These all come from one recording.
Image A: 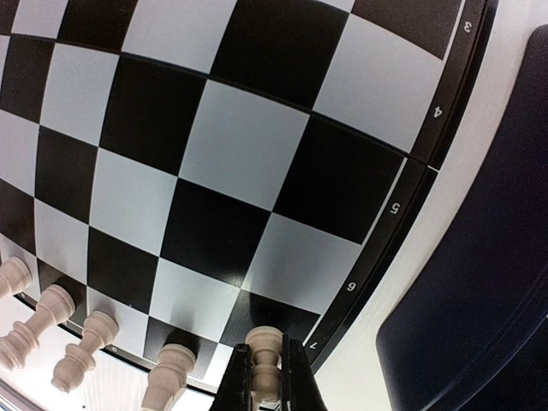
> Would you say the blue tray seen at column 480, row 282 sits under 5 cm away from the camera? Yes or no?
No.
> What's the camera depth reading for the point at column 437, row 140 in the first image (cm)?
8.0
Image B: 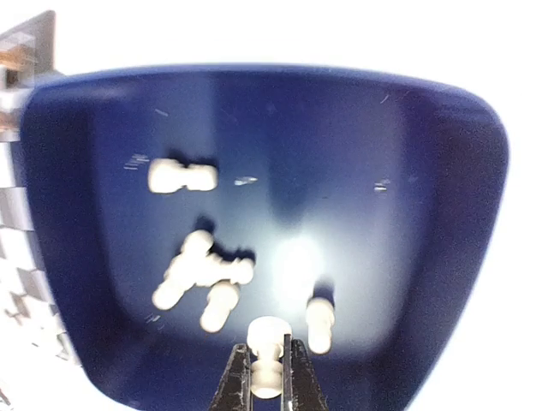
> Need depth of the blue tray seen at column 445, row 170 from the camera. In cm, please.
11.9
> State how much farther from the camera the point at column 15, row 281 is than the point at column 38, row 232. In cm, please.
7.4
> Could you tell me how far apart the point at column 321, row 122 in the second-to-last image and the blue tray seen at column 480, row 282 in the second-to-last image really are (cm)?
7.3
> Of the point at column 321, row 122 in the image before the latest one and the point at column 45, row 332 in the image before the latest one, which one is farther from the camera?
point at column 45, row 332 in the image before the latest one
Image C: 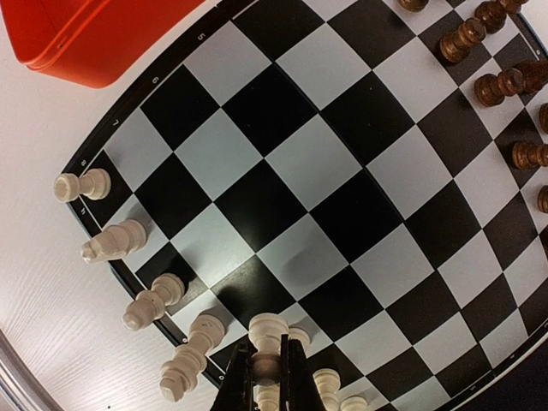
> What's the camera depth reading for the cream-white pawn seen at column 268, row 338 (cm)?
10.3
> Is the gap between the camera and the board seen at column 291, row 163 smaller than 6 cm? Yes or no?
No.
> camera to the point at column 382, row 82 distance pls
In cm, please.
11.9
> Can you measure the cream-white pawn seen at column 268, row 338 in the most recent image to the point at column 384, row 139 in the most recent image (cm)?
9.7
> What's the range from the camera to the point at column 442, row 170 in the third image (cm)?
12.1
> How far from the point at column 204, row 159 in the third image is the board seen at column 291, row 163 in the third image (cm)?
4.1
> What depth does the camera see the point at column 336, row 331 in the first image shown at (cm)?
10.7
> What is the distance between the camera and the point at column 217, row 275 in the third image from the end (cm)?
10.1
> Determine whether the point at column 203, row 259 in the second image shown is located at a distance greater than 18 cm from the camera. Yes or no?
No.
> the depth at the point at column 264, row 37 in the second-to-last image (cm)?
11.9
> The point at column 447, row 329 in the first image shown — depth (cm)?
8.2
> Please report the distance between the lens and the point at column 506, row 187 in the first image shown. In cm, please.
7.8
